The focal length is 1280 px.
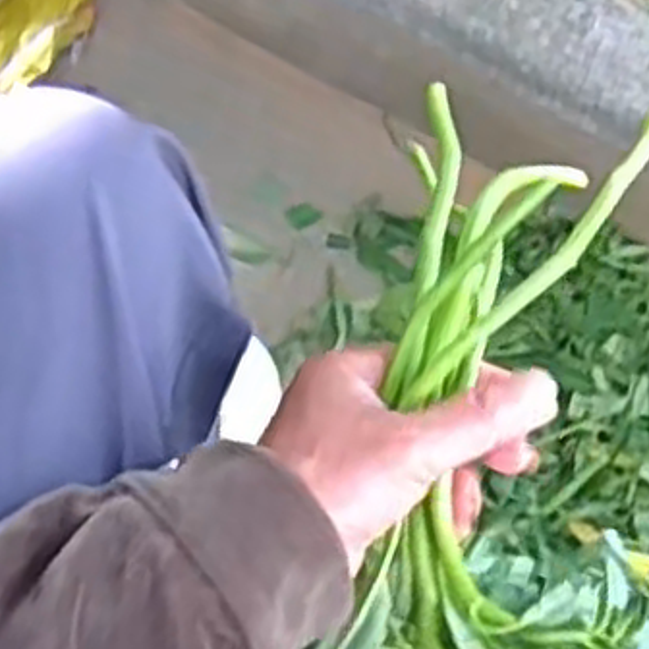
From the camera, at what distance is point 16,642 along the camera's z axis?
1.176ft

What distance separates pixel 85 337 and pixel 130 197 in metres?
0.05

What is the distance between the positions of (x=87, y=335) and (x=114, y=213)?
4.1 centimetres

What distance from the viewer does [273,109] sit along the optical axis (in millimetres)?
955

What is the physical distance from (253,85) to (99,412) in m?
0.58

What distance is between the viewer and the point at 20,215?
0.41 meters

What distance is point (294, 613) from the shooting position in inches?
15.46

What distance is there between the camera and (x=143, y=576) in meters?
0.38

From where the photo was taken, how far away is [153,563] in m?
0.38

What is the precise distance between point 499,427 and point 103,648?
14.2 centimetres

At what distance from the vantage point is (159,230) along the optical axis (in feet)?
1.45

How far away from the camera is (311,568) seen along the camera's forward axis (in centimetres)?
38.7

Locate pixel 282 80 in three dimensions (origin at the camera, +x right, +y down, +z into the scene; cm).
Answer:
(-3.1, -18.1, 94.3)

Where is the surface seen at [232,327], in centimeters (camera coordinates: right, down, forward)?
(-3.4, 0.1, 48.0)

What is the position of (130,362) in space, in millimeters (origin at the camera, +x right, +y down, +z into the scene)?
(-64, 12, 421)

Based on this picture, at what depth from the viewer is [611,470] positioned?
851 mm

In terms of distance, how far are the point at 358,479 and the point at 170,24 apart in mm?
648

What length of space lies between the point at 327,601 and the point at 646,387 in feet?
1.71
